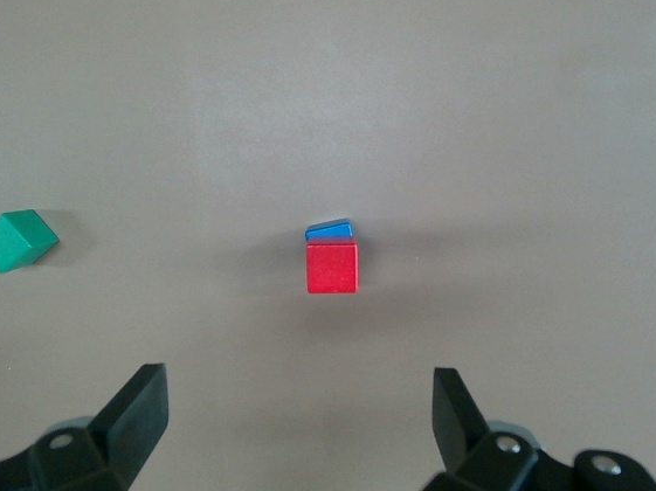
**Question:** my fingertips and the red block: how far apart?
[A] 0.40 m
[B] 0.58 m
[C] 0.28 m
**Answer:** C

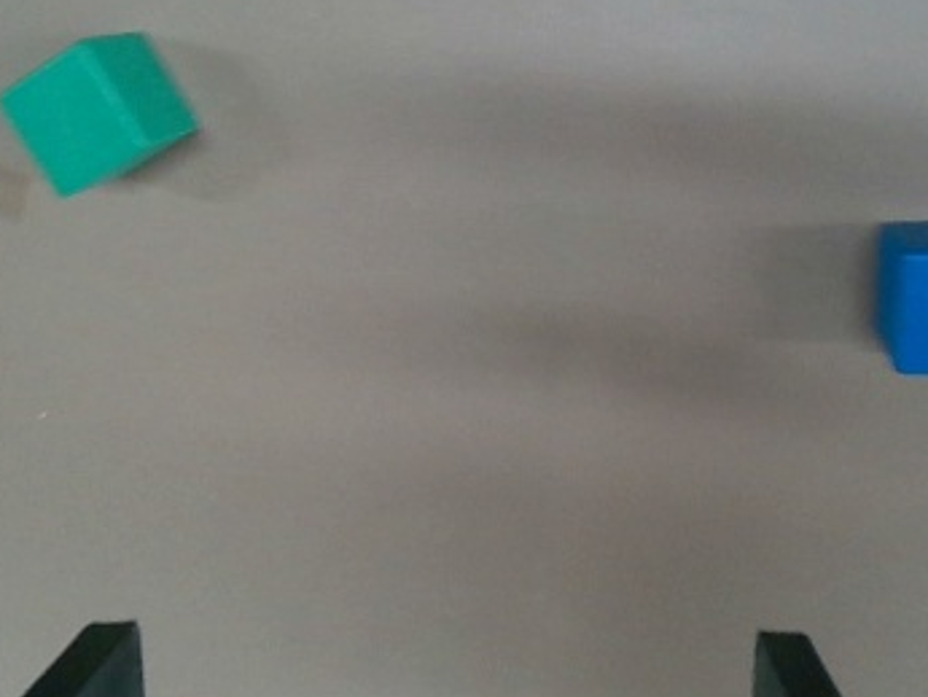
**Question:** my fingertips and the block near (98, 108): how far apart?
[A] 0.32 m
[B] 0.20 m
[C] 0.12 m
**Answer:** A

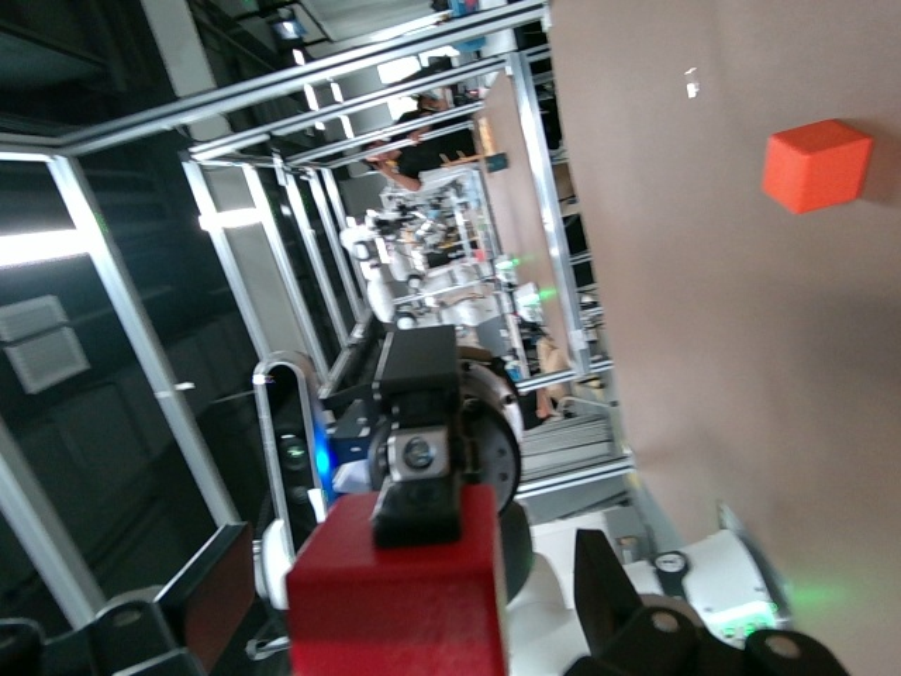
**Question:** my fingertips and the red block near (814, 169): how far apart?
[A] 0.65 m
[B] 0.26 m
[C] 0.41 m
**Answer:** C

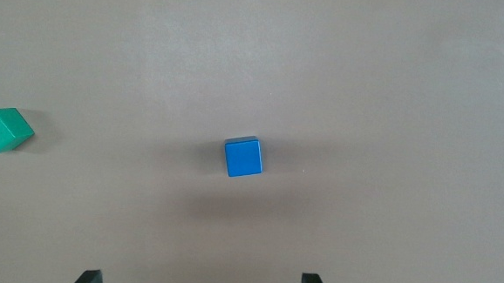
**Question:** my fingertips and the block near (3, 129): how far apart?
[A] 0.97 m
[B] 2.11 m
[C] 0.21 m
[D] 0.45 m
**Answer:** D

